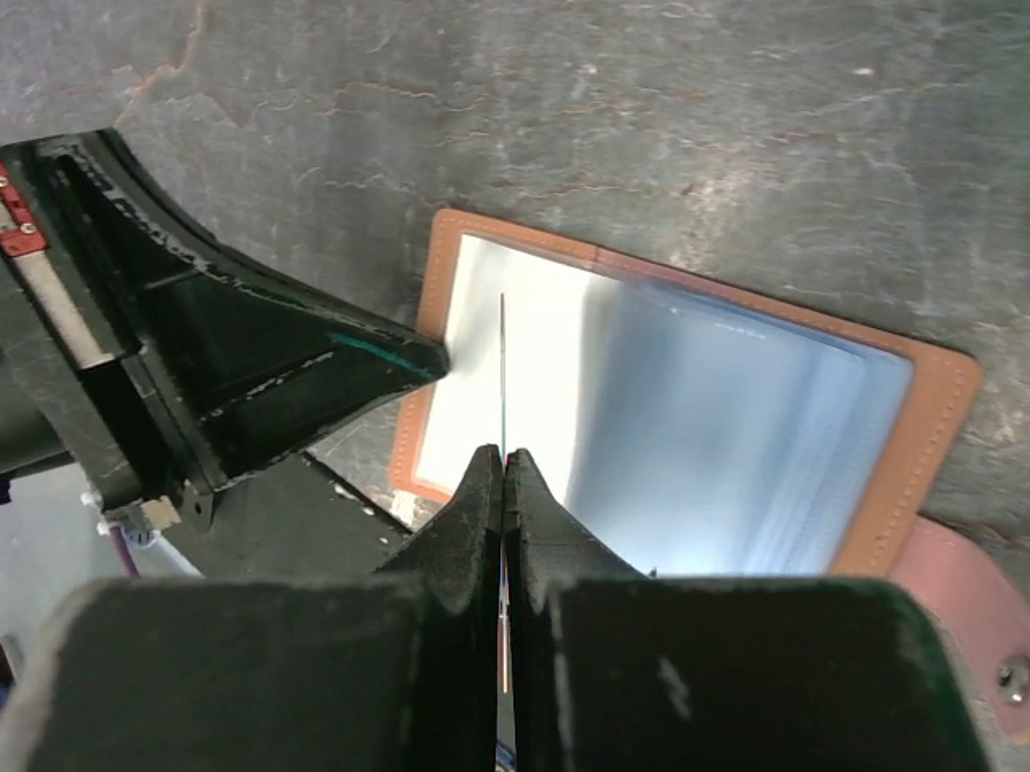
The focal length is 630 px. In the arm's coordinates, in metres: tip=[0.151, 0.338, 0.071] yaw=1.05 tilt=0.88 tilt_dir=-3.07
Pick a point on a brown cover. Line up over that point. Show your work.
Brown cover: at (945, 378)
Where the gripper would land: (610, 412)
Error right in the picture ≈ 0.087 m
Error up in the picture ≈ 0.020 m
Picture right, in the arm's axes = (cos(yaw), sin(yaw)) = (cos(1.05), sin(1.05)) = (0.498, 0.867)
Picture up, in the arm's axes = (-sin(yaw), cos(yaw)) = (-0.867, 0.498)
Move = error right * picture right + error up * picture up = 0.087 * (0.498, 0.867) + 0.020 * (-0.867, 0.498) = (0.026, 0.085) m
Goal = tip + move = (0.151, 0.338) + (0.026, 0.085) = (0.177, 0.423) m
Length of the move = sqrt(0.026^2 + 0.085^2) = 0.089 m
Lined up before the move (within 0.02 m)? 0.089 >= 0.02, so no
